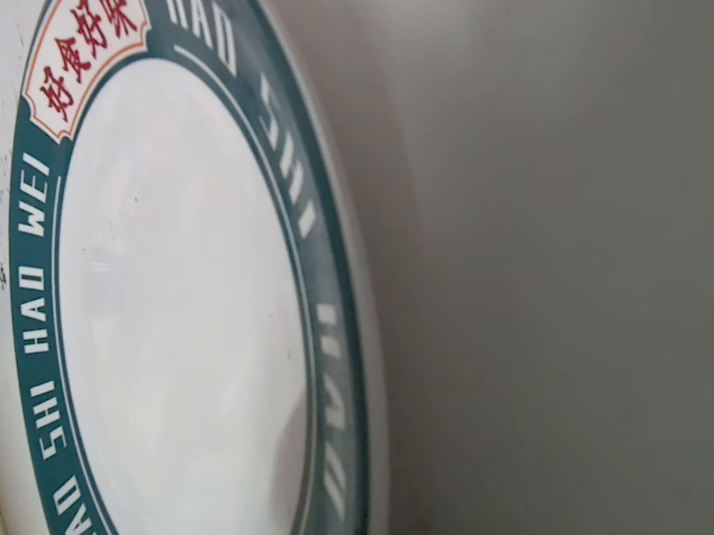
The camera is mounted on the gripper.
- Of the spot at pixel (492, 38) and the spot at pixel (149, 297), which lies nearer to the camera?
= spot at pixel (492, 38)
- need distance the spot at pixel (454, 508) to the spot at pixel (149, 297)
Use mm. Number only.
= 90
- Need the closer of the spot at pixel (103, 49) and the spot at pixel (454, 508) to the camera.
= spot at pixel (454, 508)
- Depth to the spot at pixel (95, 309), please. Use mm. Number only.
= 161
